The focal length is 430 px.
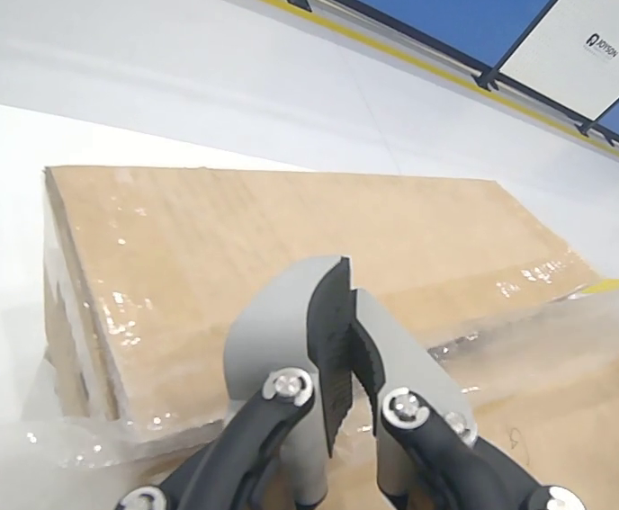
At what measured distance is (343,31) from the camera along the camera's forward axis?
2.362m

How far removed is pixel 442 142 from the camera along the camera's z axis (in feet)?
7.341

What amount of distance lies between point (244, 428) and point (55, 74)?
59.85 inches

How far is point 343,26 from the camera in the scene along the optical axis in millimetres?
2394

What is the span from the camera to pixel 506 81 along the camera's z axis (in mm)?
3010

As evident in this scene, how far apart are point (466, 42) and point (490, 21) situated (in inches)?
6.96

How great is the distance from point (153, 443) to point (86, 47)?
5.319 feet

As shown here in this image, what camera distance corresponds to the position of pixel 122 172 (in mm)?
179

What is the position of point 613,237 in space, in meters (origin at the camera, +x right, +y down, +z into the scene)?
(2.011, -0.123, 2.683)

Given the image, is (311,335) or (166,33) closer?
(311,335)

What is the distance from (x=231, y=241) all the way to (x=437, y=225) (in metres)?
0.133

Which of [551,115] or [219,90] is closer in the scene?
[219,90]

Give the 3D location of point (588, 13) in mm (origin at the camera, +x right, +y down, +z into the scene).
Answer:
(1792, -1570, 2684)

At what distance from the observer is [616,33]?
2.850m

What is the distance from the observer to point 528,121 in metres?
3.053

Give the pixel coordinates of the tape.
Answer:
[596,314]

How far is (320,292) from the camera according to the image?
112 millimetres

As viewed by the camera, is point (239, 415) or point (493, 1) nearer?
point (239, 415)
